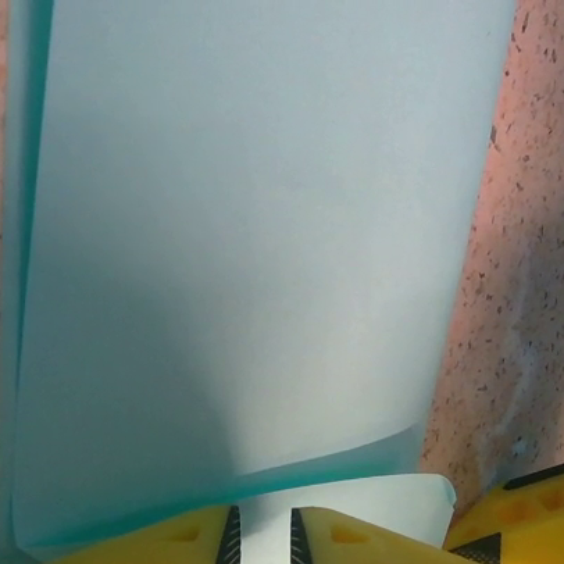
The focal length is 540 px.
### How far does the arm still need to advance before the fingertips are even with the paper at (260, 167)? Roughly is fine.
Around 2 cm to go.

